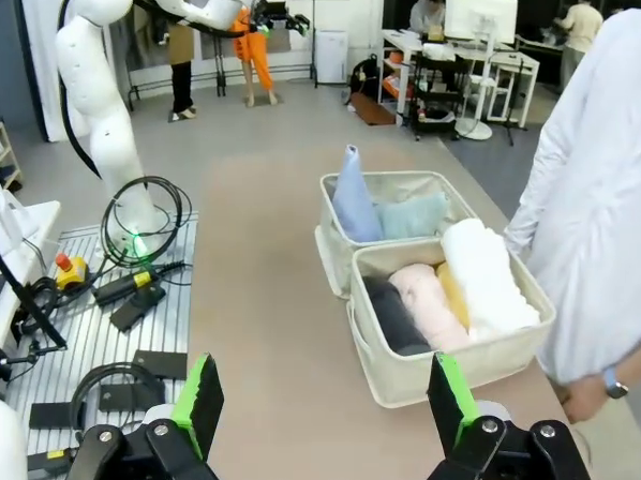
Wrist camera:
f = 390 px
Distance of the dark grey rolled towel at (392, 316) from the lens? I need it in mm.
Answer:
Looks like 569 millimeters.
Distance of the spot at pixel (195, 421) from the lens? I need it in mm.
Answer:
Looks like 101 millimeters.
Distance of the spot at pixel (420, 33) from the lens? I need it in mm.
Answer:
Looks like 3114 millimeters.
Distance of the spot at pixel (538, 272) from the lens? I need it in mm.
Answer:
Looks like 700 millimeters.
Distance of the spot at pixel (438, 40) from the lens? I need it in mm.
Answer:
Looks like 2865 millimeters.
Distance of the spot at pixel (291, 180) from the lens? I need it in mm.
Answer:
Looks like 1012 millimeters.
